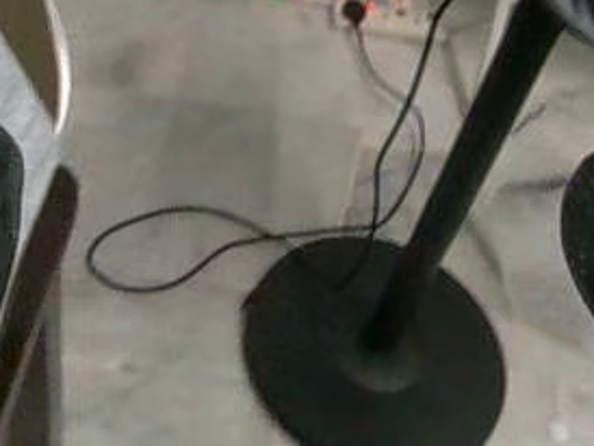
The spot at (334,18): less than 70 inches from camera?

Yes.

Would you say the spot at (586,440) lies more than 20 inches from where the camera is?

Yes.

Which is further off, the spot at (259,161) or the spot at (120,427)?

The spot at (259,161) is further.

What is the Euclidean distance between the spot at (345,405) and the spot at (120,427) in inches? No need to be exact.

Approximately 9 inches.

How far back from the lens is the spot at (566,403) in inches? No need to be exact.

41 inches from the camera.

